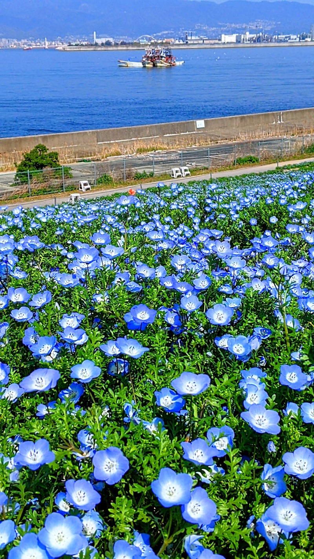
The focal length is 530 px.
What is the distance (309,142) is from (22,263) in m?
30.8

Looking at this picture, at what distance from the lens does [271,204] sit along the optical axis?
25.3 ft

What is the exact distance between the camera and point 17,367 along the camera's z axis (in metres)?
2.92

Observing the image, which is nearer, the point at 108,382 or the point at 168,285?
the point at 108,382

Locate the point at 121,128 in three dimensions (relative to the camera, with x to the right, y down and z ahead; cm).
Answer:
(-228, -955, 3388)

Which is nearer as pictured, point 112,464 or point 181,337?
point 112,464

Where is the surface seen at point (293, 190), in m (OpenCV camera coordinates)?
(2.28, -1.48, 8.93)

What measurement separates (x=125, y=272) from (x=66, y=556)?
197 cm

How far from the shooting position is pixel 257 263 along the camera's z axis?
4.66 m

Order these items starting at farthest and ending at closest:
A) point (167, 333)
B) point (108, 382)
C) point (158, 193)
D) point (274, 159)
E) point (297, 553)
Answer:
1. point (274, 159)
2. point (158, 193)
3. point (167, 333)
4. point (108, 382)
5. point (297, 553)

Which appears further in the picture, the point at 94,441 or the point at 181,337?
the point at 181,337

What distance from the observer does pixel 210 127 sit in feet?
121

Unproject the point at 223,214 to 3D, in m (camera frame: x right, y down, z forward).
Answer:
(0.91, -0.89, 7.33)

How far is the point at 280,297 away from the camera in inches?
111

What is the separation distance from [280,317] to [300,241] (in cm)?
229

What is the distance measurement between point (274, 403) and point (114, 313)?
1.05 metres

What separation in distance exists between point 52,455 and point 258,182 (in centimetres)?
1189

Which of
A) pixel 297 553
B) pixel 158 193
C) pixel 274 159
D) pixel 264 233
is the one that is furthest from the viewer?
pixel 274 159

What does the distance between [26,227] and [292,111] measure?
38.7m

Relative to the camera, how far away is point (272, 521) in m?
1.77

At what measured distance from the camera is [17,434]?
2.19 m

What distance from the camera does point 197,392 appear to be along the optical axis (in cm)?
194

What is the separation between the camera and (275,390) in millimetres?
2318
